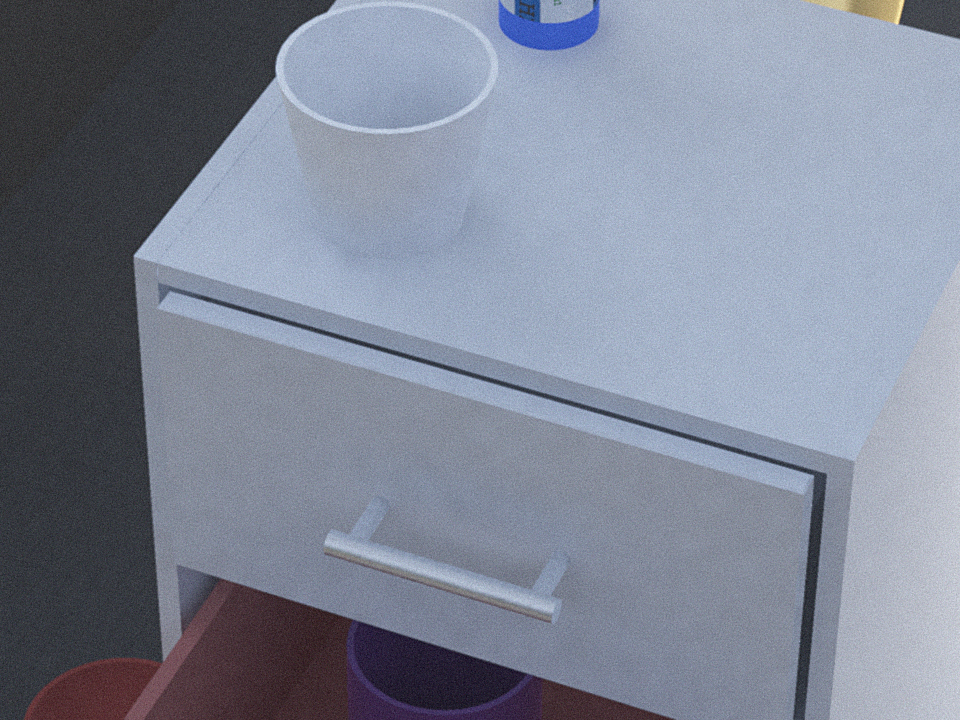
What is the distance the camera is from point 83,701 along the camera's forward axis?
1984mm

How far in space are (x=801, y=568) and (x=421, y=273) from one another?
200 millimetres

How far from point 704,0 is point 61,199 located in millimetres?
783

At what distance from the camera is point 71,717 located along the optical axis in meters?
1.981

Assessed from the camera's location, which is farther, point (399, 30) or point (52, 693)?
point (52, 693)

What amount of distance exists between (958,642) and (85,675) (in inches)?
19.14

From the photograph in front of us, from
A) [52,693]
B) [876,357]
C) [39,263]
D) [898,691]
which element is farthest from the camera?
[39,263]

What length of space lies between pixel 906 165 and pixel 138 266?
1.087 feet

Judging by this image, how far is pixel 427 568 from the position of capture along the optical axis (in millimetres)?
1501

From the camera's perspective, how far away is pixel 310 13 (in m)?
2.508

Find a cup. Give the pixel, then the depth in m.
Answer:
(387, 88), 1.548 m

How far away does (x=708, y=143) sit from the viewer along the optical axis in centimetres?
158.4

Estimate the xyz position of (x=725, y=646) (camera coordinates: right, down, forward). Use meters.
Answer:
(0.101, 0.118, 1.506)

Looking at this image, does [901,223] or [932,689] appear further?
[932,689]

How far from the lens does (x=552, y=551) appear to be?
1513mm

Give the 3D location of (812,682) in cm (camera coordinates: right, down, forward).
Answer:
(13.7, 13.3, 151.5)

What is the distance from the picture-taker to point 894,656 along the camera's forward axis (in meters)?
1.631

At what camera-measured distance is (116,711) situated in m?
1.990
